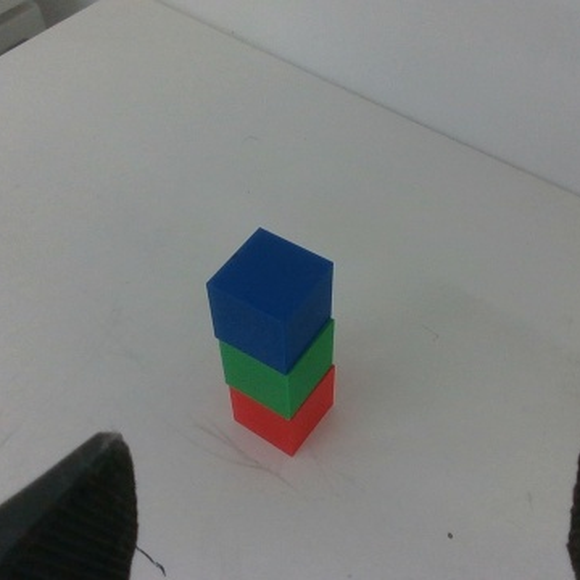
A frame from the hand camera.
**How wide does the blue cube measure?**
67 mm.

